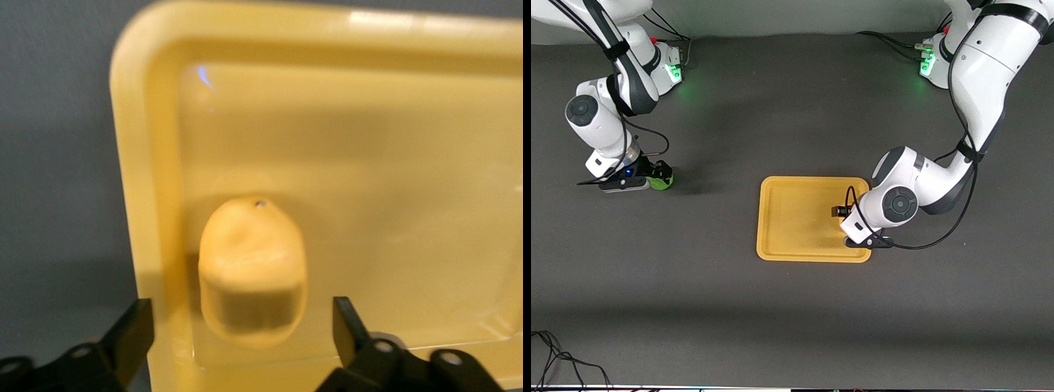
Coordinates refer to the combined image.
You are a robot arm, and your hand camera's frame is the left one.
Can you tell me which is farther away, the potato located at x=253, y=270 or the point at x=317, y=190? The point at x=317, y=190
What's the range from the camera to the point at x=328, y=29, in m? Roughly 0.148 m
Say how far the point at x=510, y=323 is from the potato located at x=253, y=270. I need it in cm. Roughly 24.9 cm
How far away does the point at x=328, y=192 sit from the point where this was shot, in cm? Roughly 19.9 cm
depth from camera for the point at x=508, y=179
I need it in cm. Roughly 21.7 cm
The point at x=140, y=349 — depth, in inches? Roughly 5.3 in
